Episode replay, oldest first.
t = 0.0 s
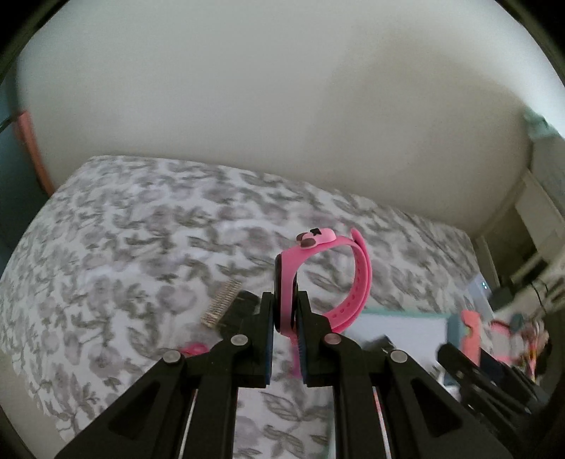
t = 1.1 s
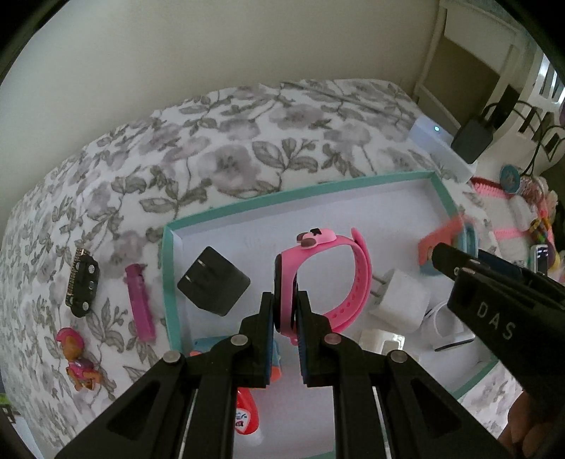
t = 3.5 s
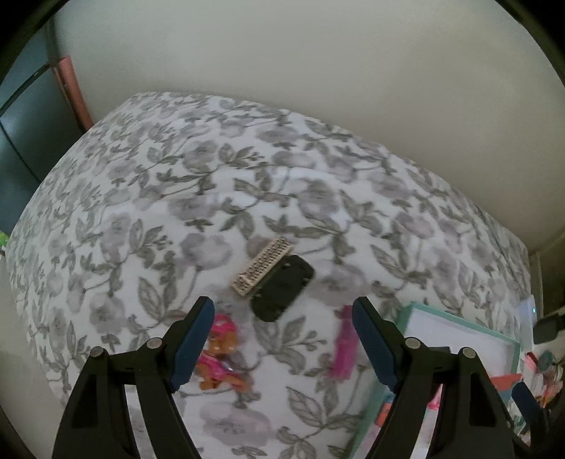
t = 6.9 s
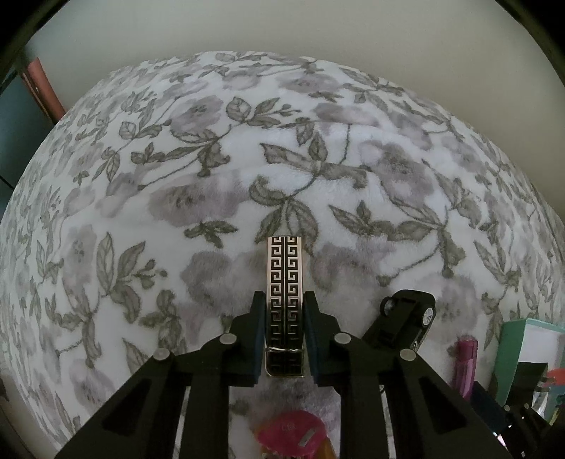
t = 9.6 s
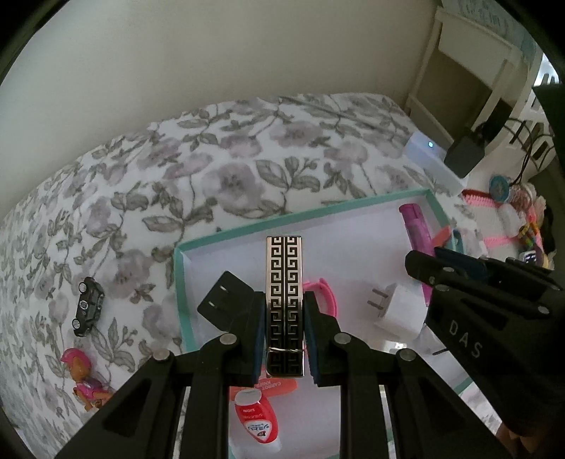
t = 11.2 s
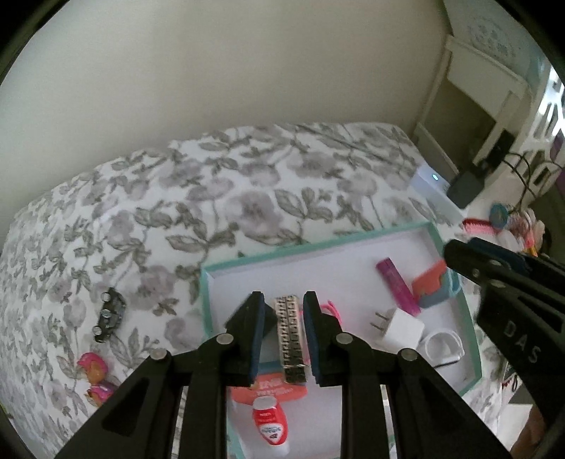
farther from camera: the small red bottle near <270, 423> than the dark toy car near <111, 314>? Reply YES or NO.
NO
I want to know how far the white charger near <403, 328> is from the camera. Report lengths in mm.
182 mm, roughly.
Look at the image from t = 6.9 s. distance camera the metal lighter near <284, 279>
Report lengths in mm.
The metal lighter near <284, 279> sits about 116 mm away.
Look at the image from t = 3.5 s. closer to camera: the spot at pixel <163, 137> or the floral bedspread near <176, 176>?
It's the floral bedspread near <176, 176>.
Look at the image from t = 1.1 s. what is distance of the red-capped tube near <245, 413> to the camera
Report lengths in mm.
Close to 118 mm.
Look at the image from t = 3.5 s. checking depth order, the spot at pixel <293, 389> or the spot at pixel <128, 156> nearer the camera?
The spot at pixel <293, 389> is closer.
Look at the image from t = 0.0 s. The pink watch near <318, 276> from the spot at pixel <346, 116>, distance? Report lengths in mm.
About 327 mm, straight-line.
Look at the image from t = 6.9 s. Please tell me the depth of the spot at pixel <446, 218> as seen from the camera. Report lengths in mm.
Depth: 146 mm.
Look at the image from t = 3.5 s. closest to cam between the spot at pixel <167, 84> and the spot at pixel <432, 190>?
It looks like the spot at pixel <432, 190> is nearer.
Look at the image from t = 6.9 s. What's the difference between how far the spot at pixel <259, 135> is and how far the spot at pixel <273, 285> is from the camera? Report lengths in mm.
60 mm, approximately.
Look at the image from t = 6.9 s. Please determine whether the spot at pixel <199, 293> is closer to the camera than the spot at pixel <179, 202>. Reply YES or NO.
YES
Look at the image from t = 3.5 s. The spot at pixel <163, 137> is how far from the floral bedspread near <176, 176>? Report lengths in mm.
Straight line: 139 mm.
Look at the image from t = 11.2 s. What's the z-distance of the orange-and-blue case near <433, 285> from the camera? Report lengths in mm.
The orange-and-blue case near <433, 285> sits about 187 mm away.
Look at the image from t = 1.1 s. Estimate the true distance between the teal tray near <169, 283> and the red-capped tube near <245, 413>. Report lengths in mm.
It comes to 122 mm.
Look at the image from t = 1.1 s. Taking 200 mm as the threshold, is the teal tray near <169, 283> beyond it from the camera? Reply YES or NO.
NO
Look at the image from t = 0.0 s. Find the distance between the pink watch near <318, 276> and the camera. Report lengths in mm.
I'd say 341 mm.
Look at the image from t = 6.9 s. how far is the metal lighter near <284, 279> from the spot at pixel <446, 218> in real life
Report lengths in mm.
Somewhere around 147 mm.
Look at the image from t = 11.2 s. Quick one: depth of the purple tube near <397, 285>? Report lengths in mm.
222 mm, roughly.
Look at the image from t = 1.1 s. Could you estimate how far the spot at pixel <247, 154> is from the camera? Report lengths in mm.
237 mm, roughly.
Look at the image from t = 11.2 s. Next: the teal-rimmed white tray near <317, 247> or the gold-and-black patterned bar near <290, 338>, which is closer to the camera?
The gold-and-black patterned bar, I think.
